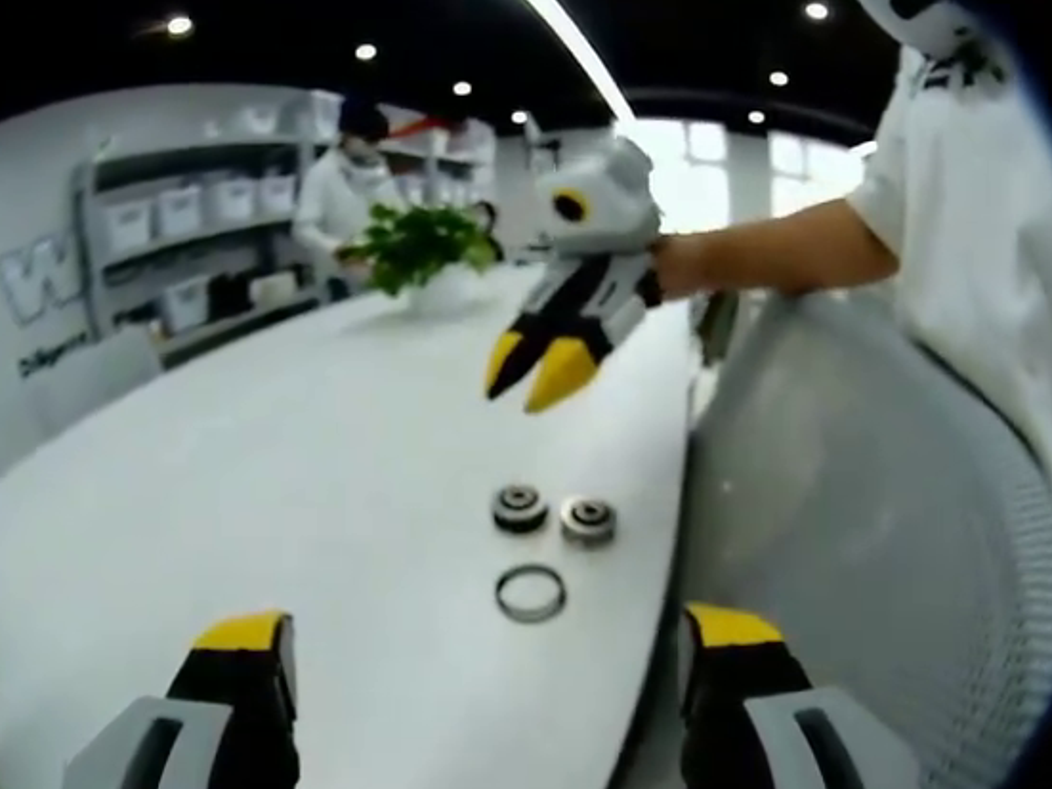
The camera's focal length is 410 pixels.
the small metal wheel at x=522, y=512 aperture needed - 4.0 centimetres
